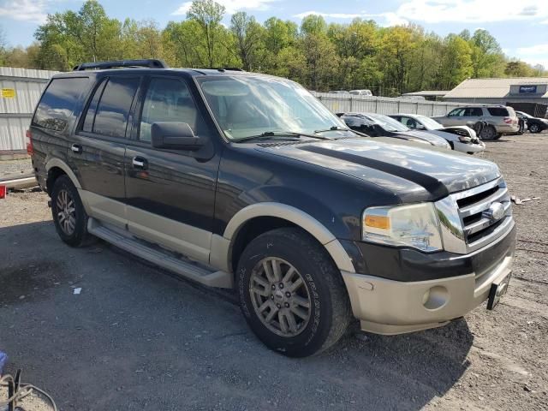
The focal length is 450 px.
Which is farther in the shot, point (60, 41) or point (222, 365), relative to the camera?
point (60, 41)

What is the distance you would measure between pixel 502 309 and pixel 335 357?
171 centimetres

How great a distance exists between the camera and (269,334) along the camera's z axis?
311 centimetres

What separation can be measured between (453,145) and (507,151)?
6.76 meters

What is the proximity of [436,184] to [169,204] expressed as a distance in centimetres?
208

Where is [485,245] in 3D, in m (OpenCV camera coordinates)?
(1.33, 0.25, 2.82)

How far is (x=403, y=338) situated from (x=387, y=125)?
10403 mm

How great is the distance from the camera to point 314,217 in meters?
2.73

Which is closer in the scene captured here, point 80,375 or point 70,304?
point 80,375

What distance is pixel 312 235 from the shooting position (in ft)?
9.05

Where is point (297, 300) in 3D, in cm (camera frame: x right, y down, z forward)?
(15, 62, 294)

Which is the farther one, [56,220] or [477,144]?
[477,144]

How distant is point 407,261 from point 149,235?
2.38 m

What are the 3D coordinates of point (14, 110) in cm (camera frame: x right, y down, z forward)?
(-751, -277, 1302)

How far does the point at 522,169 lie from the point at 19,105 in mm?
14831

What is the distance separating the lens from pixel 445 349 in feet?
10.5

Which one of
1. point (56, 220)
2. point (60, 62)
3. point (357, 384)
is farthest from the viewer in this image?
point (60, 62)

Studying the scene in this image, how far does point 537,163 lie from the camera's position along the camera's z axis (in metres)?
14.6

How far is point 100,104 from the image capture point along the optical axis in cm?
454

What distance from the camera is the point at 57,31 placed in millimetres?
72062

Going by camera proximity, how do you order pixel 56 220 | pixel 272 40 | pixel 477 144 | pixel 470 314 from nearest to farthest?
pixel 470 314 → pixel 56 220 → pixel 477 144 → pixel 272 40

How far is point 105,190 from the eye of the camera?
14.5 feet

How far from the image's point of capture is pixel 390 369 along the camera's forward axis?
299cm
